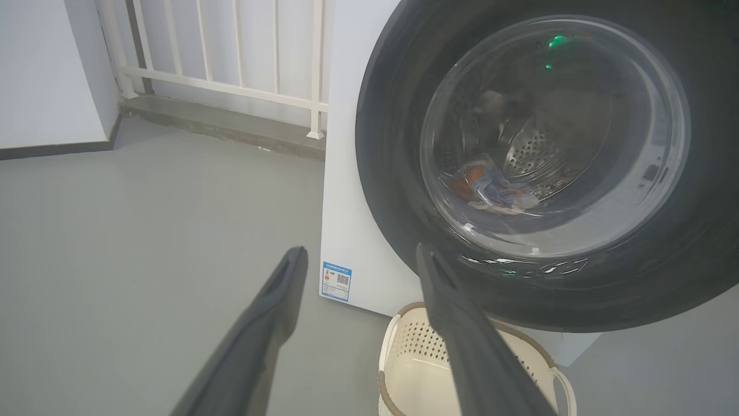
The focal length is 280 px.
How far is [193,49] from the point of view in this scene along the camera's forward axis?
1.249 metres

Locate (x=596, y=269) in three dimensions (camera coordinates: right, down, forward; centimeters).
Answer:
(34.8, 7.1, 42.8)

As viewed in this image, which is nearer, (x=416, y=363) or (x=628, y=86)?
(x=628, y=86)

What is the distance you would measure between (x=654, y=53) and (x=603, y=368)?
65.5 cm

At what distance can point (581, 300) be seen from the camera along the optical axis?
16.84 inches

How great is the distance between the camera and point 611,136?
0.377 m

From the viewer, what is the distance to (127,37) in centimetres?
127.6

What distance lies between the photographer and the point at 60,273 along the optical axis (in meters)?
0.638

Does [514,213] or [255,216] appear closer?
[514,213]

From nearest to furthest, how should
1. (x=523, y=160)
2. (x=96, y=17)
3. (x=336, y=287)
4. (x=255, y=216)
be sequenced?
(x=523, y=160) < (x=336, y=287) < (x=255, y=216) < (x=96, y=17)

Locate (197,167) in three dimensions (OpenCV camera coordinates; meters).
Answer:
(-0.714, -0.230, 1.158)

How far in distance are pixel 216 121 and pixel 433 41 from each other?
54.76 inches

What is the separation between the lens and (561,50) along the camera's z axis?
1.119ft

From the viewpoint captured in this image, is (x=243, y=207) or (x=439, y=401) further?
(x=243, y=207)

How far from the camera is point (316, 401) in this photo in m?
0.500

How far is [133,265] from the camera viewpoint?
69.2 centimetres

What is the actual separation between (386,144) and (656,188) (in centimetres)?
39.1

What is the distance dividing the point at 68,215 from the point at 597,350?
1495mm

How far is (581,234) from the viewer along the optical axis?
448mm

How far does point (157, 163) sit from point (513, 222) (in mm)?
1324

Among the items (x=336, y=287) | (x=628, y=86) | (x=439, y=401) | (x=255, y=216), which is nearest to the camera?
(x=628, y=86)

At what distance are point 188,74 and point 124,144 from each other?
1.445 ft

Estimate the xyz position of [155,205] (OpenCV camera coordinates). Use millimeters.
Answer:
(-700, -56, 904)
